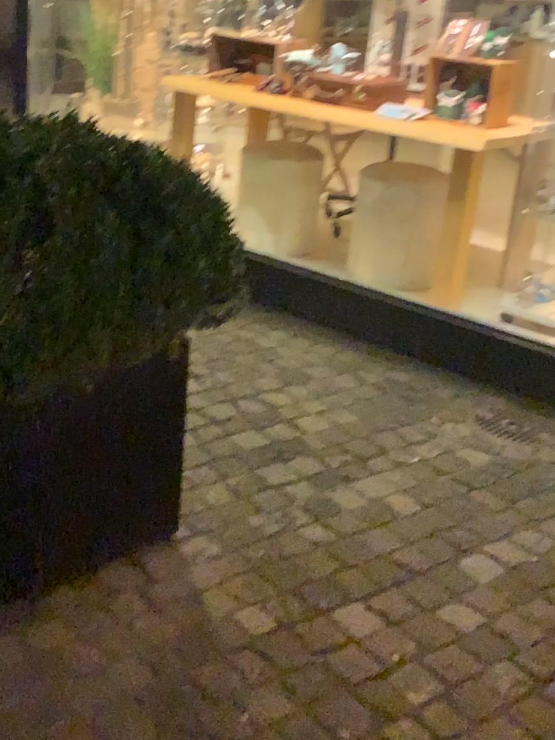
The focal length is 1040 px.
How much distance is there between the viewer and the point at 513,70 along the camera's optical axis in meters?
4.07

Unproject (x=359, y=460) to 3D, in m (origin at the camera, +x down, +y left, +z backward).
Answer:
(0.25, -0.23, -2.94)

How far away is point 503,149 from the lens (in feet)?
13.8

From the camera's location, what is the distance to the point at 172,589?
2.32 meters

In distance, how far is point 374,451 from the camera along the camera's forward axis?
3.00 m

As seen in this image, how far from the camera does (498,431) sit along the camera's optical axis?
10.5ft

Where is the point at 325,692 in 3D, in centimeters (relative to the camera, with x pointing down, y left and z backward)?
(60, -9, -205)

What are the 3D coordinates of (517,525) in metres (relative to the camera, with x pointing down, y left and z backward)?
(0.38, -0.59, -2.68)

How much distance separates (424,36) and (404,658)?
10.1 feet

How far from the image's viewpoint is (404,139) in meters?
4.33

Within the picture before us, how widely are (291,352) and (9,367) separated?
5.78ft

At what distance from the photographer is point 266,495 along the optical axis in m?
2.73

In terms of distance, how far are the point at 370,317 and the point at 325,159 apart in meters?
1.17

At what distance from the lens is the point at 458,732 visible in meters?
1.99

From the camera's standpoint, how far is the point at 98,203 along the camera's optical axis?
1958mm

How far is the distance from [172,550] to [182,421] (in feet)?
2.10

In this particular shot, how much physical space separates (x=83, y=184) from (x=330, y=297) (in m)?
2.06
